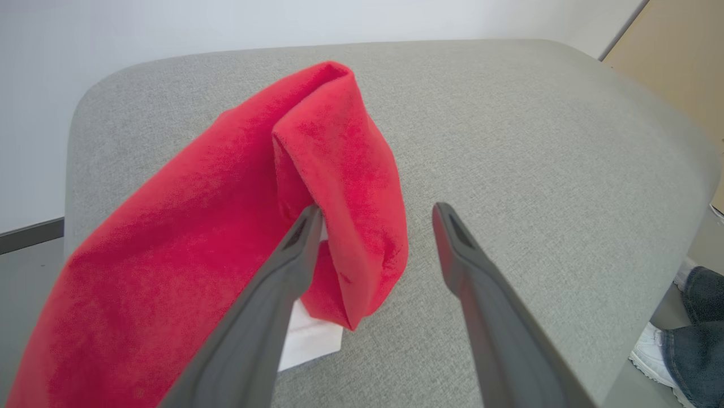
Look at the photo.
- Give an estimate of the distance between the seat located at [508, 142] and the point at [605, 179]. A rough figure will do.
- Approximately 13 centimetres
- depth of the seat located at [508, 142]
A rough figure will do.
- Approximately 32 centimetres
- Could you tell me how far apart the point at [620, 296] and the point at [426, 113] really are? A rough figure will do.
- Approximately 25 centimetres
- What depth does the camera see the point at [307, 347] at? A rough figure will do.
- Approximately 15 centimetres
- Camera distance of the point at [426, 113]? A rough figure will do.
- Approximately 32 centimetres
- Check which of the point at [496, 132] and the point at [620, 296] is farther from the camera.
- The point at [496, 132]
